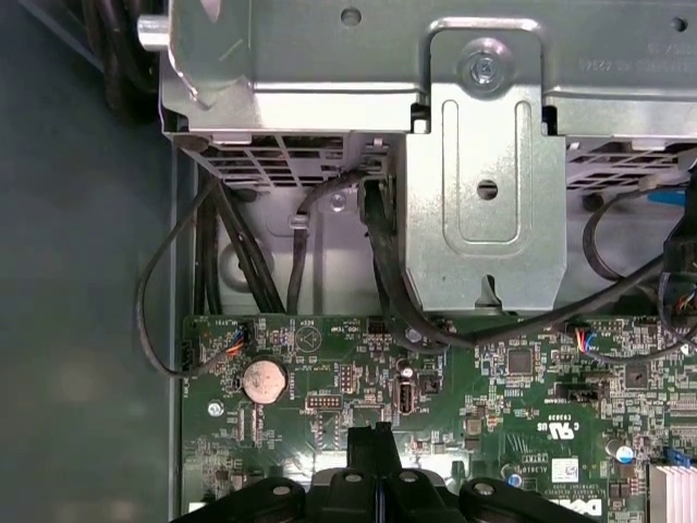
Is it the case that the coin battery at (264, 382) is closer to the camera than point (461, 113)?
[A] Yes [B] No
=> [B] No
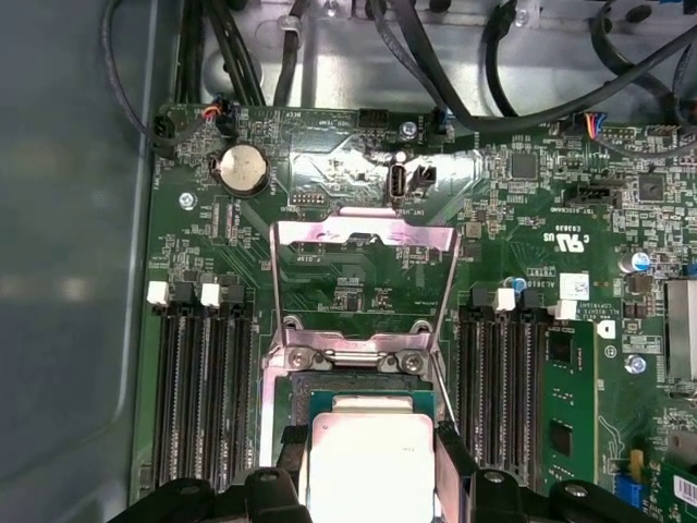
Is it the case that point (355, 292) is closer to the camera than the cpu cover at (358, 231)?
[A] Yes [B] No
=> [B] No
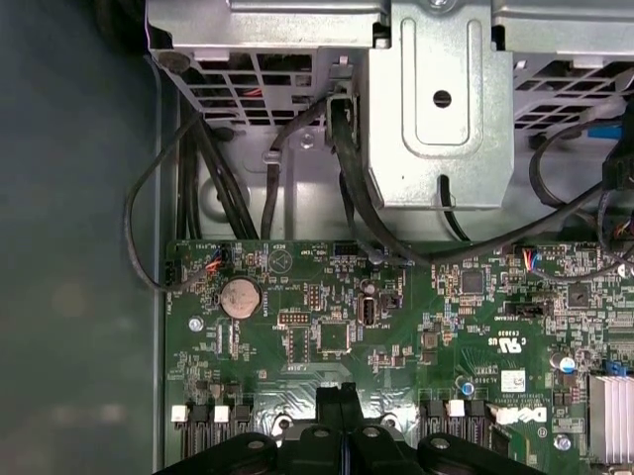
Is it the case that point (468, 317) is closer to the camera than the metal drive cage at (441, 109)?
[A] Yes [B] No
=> [B] No
